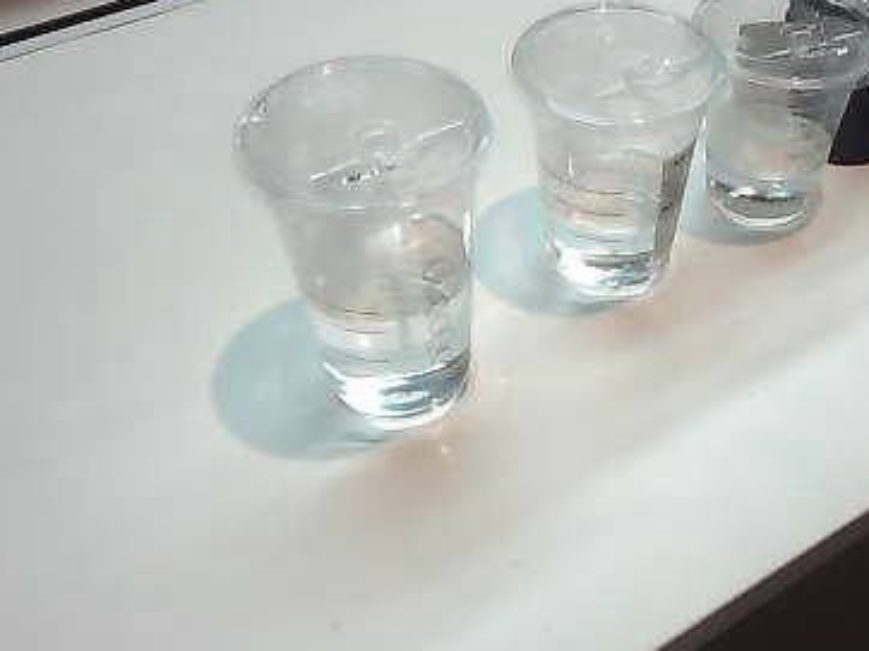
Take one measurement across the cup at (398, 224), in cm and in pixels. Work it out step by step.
Real span ≈ 15.6 cm
Edges: (329, 60), (465, 383)
Span in the image = √((465 − 329)² + (383 − 60)²) = 350 px
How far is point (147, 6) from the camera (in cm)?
74.0
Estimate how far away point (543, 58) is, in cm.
48.9
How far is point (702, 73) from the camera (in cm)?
49.1
